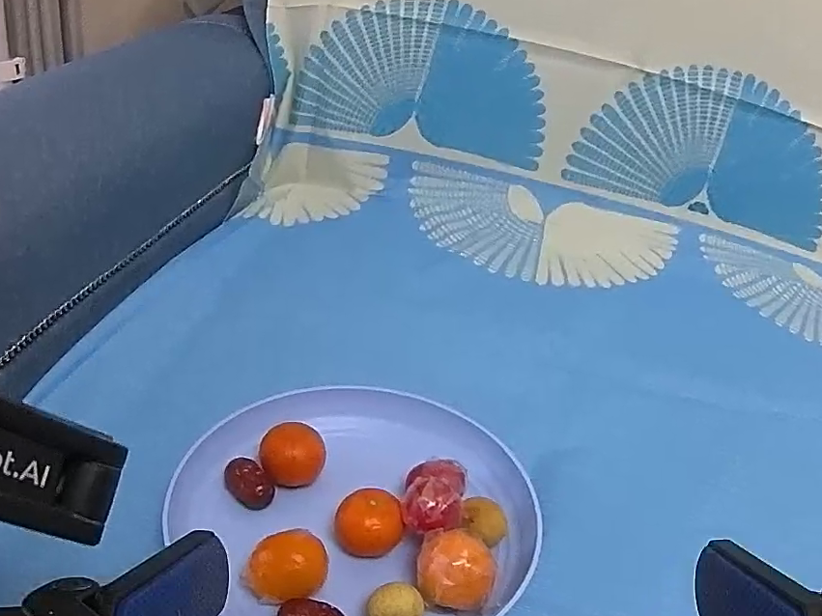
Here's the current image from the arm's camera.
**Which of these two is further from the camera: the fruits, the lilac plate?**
lilac plate

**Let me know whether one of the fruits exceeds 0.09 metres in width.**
No

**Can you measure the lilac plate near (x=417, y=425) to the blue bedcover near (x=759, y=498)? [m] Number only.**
0.227

